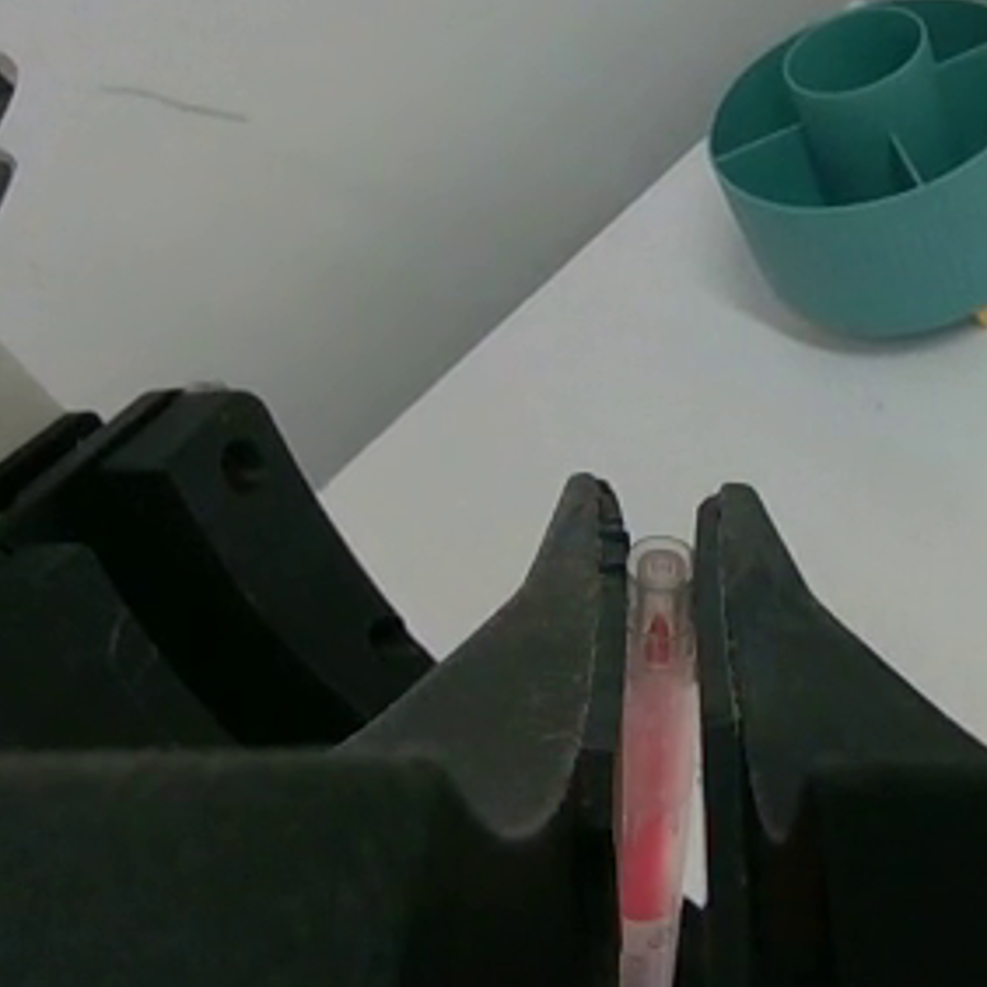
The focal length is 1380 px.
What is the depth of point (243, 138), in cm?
69.0
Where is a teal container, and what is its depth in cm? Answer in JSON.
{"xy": [887, 155], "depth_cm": 57.2}
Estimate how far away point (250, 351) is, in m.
0.725
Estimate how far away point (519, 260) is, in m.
0.829
